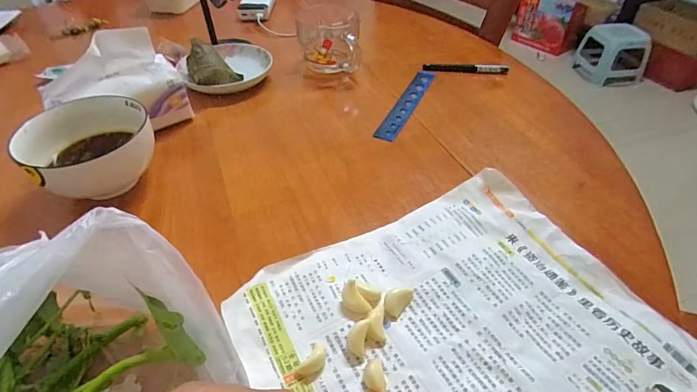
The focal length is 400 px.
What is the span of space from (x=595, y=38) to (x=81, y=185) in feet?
8.94

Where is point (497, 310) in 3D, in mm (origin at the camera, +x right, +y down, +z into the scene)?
(131, 101, 351)

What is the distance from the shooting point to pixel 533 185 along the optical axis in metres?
0.48

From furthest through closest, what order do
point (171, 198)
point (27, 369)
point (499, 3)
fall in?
point (499, 3)
point (171, 198)
point (27, 369)

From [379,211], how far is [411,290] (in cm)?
11.2

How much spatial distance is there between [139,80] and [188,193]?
7.04 inches

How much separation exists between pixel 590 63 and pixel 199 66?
2.47 metres

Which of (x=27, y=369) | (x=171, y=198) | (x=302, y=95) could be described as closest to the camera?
(x=27, y=369)

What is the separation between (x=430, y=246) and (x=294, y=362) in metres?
0.17

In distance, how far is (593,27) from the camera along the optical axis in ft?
7.79

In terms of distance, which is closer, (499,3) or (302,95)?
(302,95)

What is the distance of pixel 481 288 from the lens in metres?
0.37

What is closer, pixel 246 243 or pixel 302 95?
pixel 246 243

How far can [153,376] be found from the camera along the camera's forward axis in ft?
1.01

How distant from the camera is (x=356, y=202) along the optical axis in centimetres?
46.3

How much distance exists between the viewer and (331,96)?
2.165ft

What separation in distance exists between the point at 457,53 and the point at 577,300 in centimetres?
51.2

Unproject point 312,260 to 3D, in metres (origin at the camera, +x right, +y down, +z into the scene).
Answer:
(-0.034, 0.061, 0.379)

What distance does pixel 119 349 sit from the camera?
328 millimetres

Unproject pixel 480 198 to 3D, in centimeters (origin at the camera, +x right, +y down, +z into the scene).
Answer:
(14.6, 0.3, 44.3)

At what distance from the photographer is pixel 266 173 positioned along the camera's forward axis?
50.4 centimetres

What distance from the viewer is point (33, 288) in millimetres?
250

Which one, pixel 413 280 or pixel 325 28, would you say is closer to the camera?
pixel 413 280
